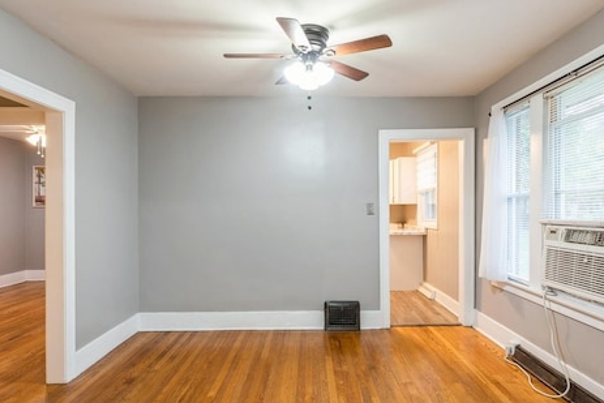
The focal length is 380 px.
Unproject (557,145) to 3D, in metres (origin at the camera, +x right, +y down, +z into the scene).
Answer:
(1.97, -0.43, 2.89)

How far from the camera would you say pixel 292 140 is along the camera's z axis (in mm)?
4242

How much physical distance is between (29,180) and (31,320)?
3827 mm

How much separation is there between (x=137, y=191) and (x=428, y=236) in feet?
13.3

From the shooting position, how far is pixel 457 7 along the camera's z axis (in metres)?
2.37

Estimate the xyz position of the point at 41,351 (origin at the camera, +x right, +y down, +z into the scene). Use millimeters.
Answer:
(-2468, 1426, 3584)

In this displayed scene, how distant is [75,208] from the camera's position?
3.07m

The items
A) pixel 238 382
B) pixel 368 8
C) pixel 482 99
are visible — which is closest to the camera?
pixel 368 8

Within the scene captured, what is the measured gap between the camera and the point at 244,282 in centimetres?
420

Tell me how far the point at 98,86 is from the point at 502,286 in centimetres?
417

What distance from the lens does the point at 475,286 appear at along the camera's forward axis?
4152 millimetres

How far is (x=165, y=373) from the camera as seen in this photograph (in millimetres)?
3061

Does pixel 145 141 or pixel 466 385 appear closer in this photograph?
pixel 466 385

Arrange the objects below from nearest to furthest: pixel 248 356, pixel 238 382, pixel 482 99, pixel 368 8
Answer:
pixel 368 8
pixel 238 382
pixel 248 356
pixel 482 99

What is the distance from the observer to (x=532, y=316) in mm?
3056

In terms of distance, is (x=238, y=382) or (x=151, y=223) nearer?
(x=238, y=382)

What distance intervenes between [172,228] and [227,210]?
0.64 meters

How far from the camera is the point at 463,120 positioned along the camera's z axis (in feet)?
13.9

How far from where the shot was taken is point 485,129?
398 cm

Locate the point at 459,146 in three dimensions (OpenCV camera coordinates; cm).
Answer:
(186, -64, 443)

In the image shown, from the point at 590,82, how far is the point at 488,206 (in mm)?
1355

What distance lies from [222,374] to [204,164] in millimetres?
2221

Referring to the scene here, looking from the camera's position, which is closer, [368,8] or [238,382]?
[368,8]
